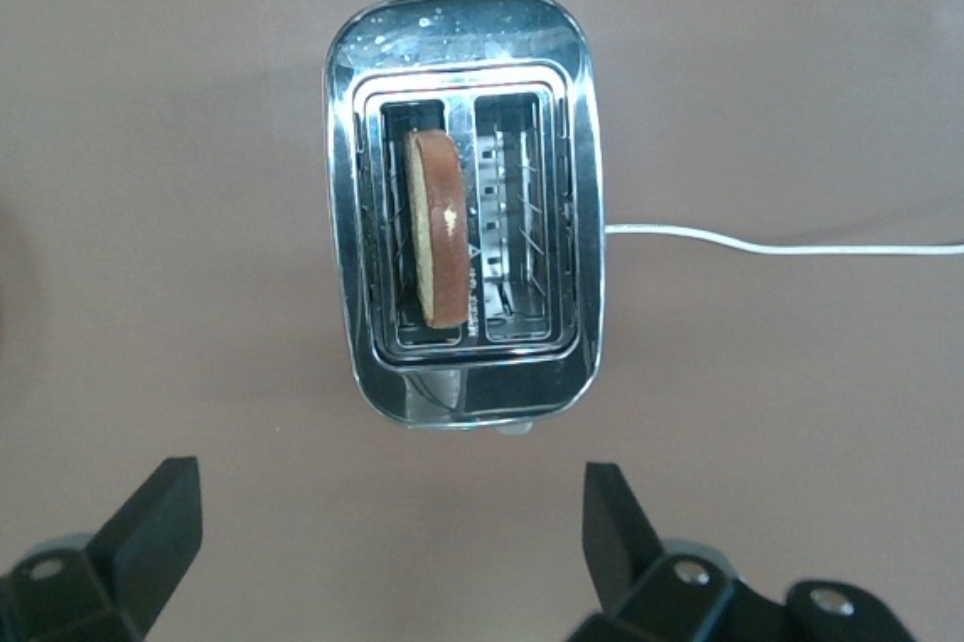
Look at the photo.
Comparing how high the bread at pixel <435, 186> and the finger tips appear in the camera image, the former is higher.
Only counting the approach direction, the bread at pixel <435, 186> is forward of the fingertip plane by 6.4 in.
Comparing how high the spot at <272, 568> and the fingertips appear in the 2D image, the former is lower.
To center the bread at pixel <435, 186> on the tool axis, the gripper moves 0.4 in right and 2.7 in up.
